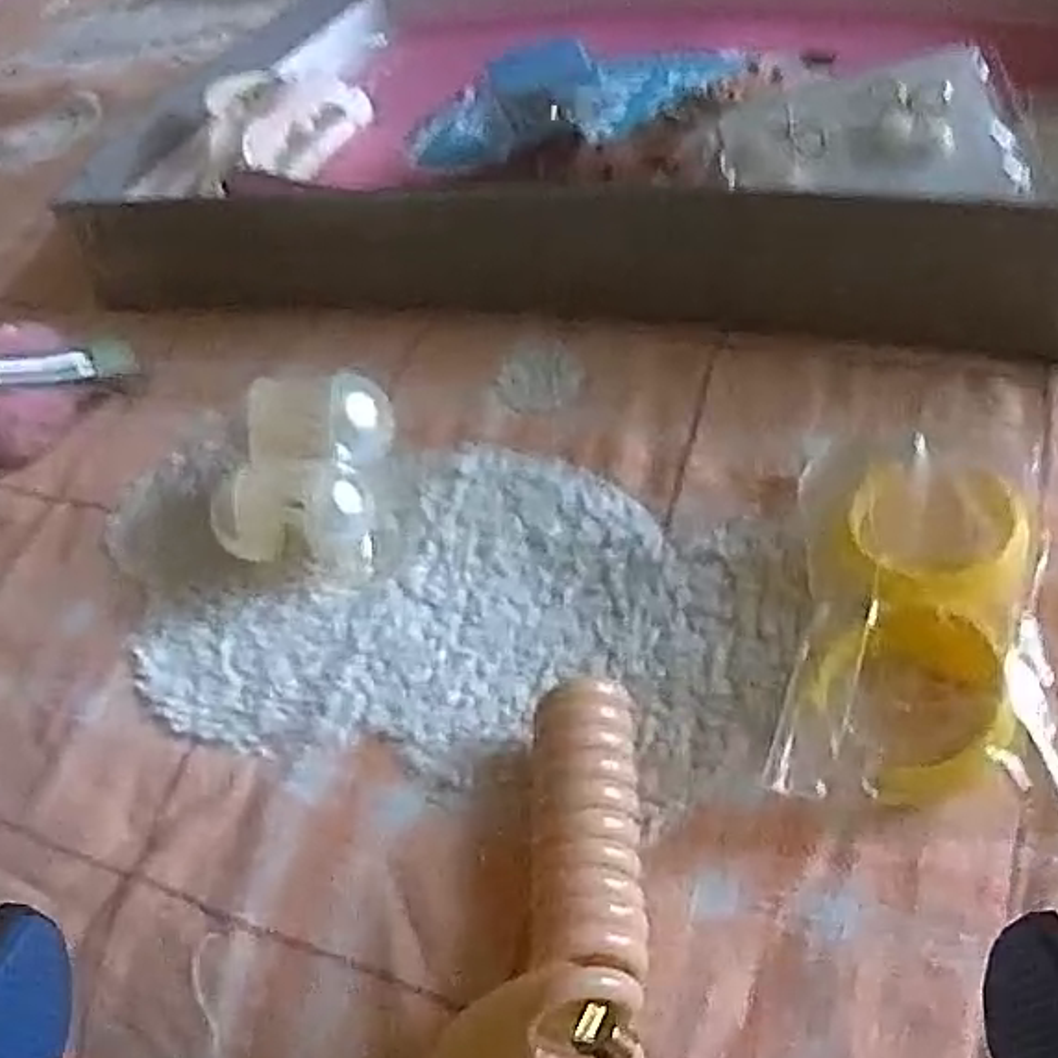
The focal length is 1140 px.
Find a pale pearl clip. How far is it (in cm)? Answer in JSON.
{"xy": [317, 489], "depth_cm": 22.5}
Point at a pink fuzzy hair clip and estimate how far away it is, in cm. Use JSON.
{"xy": [21, 405], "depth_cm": 27.0}
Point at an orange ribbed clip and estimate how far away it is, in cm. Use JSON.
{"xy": [585, 877], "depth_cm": 17.0}
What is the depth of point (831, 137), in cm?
23.8
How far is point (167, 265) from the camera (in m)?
0.304
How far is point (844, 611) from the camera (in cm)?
19.6
